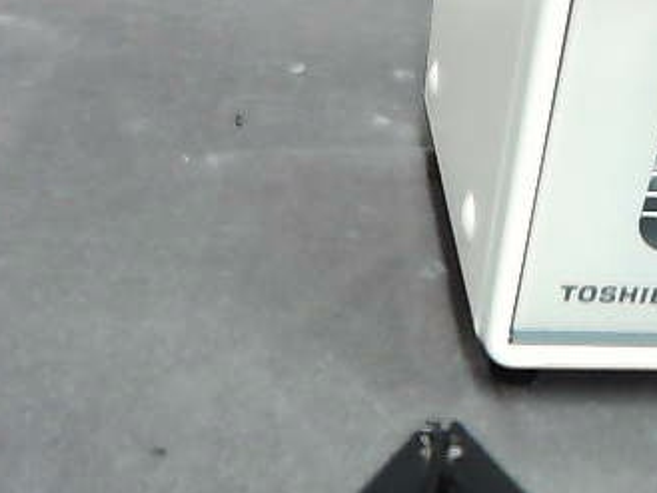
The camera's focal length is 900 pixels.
Out of point (226,434) and point (262,108), which one is the farther away? Return JSON. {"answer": "point (262,108)"}
Out of point (442,284) and point (12,74), which one is the farther away? Return JSON. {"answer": "point (12,74)"}
Let me know whether point (270,440) is farther from the camera than 12cm. Return JSON. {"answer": true}
In this picture, how far from the camera is point (492,134) in centimetres? Return JSON. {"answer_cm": 27.2}
How much distance lies between point (270,440) and point (188,480), point to point in centimetres? Return JSON. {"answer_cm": 2.8}
